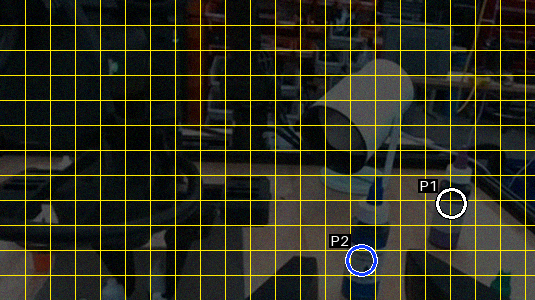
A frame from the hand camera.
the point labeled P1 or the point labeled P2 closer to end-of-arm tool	The point labeled P2.
